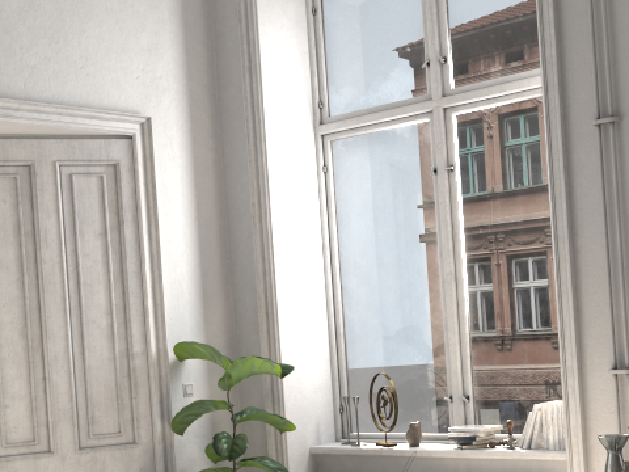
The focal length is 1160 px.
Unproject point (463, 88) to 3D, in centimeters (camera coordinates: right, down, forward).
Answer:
(82, -81, 667)

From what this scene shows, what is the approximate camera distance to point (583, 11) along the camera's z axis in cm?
569

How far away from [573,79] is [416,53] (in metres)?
1.38

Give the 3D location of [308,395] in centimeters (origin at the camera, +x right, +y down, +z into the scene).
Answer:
(-3, 96, 699)

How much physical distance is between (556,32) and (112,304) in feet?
8.98

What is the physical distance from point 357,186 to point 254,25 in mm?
1132

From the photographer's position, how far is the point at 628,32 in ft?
18.2

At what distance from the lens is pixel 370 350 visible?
7060 millimetres

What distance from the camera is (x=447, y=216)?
6685mm

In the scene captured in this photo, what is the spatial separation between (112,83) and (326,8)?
5.03 ft

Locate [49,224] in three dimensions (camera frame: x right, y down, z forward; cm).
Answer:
(-146, -6, 634)

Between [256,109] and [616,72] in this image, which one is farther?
[256,109]

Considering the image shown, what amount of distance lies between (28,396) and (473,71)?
305 centimetres

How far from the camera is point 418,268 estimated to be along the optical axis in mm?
6854

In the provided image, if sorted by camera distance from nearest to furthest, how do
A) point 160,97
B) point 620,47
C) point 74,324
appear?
point 620,47, point 74,324, point 160,97

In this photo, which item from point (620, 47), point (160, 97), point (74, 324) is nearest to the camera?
point (620, 47)

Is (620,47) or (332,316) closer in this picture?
(620,47)

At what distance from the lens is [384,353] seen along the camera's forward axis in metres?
6.99

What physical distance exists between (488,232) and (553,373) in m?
0.86

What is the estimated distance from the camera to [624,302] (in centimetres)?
548

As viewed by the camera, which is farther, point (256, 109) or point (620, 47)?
point (256, 109)

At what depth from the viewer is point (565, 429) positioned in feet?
18.6

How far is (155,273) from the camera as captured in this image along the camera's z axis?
659 centimetres
